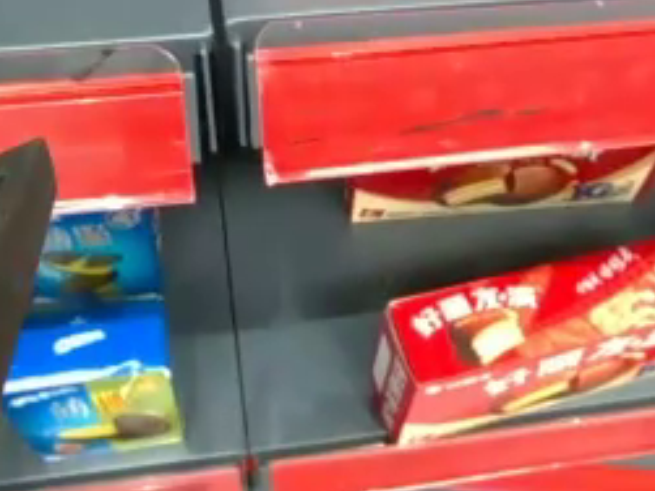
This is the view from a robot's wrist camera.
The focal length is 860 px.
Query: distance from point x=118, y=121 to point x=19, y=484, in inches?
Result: 15.9
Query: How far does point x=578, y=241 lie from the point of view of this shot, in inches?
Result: 26.0
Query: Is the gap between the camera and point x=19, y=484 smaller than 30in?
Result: Yes
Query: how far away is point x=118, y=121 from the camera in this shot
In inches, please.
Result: 9.0
